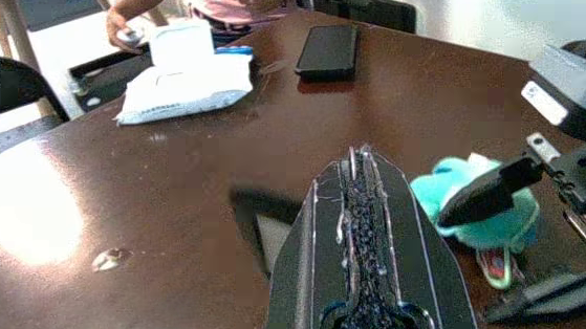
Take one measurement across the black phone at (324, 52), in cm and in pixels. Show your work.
True span ~ 7.4 cm
Edge pixels: (302, 52), (355, 52)
Span in pixels = 355 - 302 = 53 px
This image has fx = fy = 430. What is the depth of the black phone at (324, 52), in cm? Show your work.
Distance from the camera = focal length * true span / span in pixels = 430 * 7.4 / 53 = 60.0 cm
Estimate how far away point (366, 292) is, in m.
0.068
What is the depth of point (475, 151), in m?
0.401
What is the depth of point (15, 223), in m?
0.397
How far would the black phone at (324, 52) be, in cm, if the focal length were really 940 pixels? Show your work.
Distance from the camera = focal length * true span / span in pixels = 940 * 7.4 / 53 = 131.2 cm
